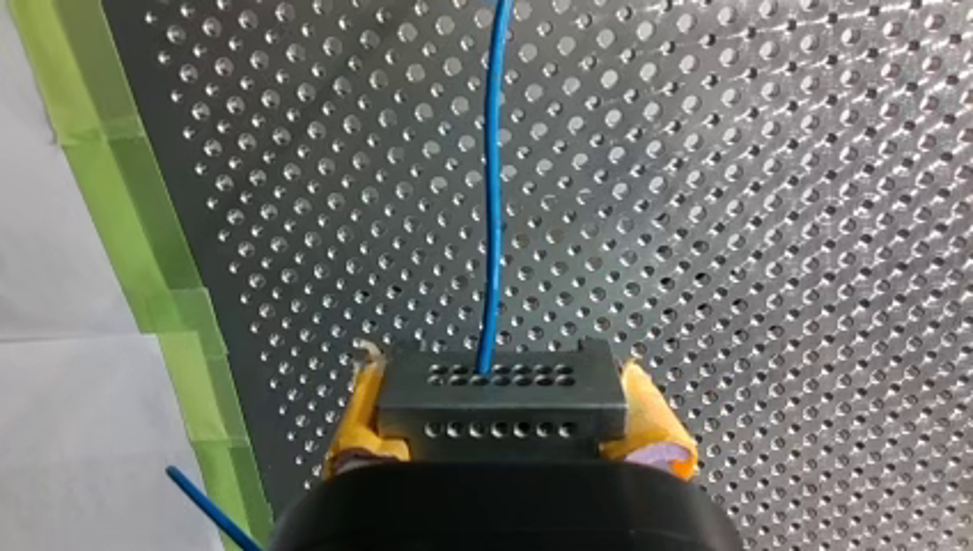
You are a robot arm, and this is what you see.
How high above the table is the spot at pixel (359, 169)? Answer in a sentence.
It's 0 mm up.

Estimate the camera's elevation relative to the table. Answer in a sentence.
The camera is at 378 mm.

